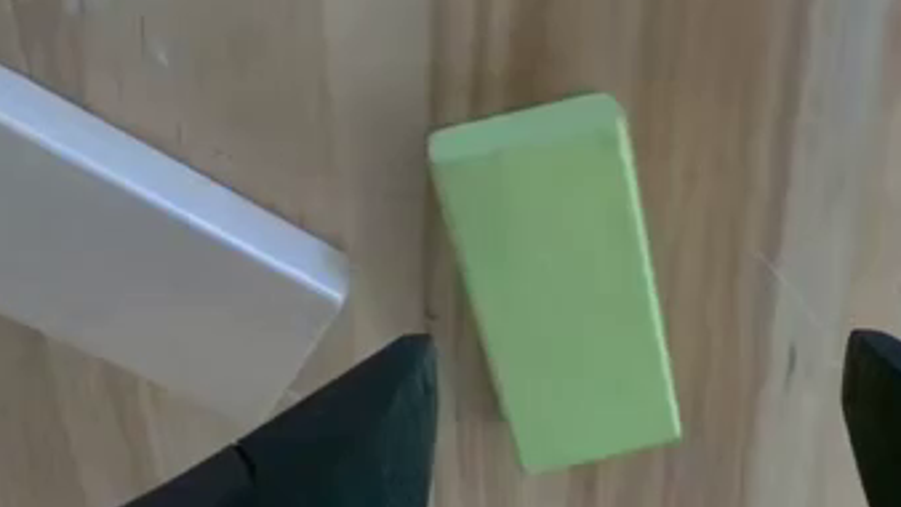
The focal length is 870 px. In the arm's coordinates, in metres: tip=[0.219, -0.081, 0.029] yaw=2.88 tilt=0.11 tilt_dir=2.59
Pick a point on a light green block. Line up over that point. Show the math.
Light green block: at (558, 318)
Where the gripper would land: (616, 270)
Gap right in the picture ≈ -0.009 m
Gap up in the picture ≈ -0.009 m
Picture right, in the arm's axes = (cos(yaw), sin(yaw)) = (cos(2.88), sin(2.88)) = (-0.966, 0.259)
Picture up, in the arm's axes = (-sin(yaw), cos(yaw)) = (-0.259, -0.966)
Move = gap right × picture right + gap up × picture up = -0.009 × (-0.966, 0.259) + (-0.009) × (-0.259, -0.966) = (0.011, 0.006) m
Goal = tip + move = (0.219, -0.081) + (0.011, 0.006) = (0.230, -0.075) m
Length of the move = √(0.011² + 0.006²) = 0.013 m
Lined up before the move (within 0.02 m)? 0.013 < 0.02, so yes
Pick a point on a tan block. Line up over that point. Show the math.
Tan block: at (113, 276)
Where the gripper would land: (616, 270)
Gap right in the picture ≈ -0.078 m
Gap up in the picture ≈ -0.001 m
Picture right, in the arm's axes = (cos(yaw), sin(yaw)) = (cos(2.88), sin(2.88)) = (-0.966, 0.259)
Picture up, in the arm's axes = (-sin(yaw), cos(yaw)) = (-0.259, -0.966)
Move = gap right × picture right + gap up × picture up = -0.078 × (-0.966, 0.259) + (-0.001) × (-0.259, -0.966) = (0.076, -0.019) m
Goal = tip + move = (0.219, -0.081) + (0.076, -0.019) = (0.295, -0.100) m
Length of the move = √(0.076² + (-0.019)²) = 0.078 m
Lined up before the move (within 0.02 m)? 0.078 ≥ 0.02, so no
